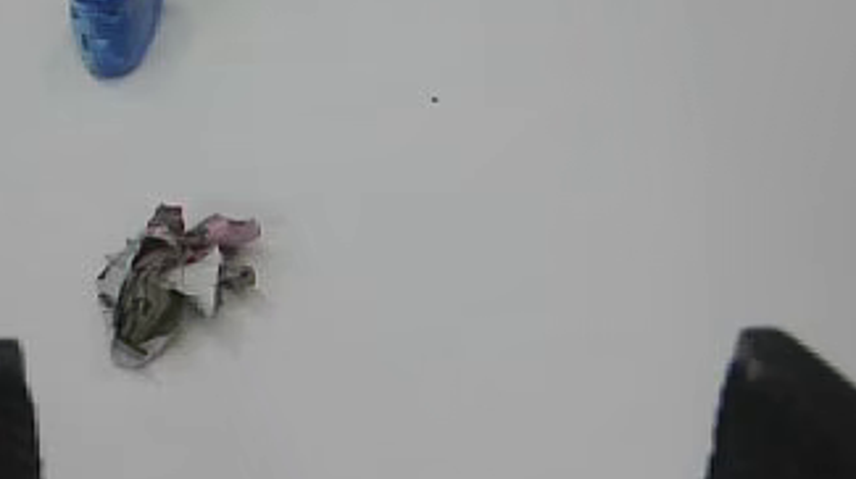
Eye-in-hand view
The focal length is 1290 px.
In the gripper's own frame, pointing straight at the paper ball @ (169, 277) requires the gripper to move down.
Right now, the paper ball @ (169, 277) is 24.3cm from the gripper tips.
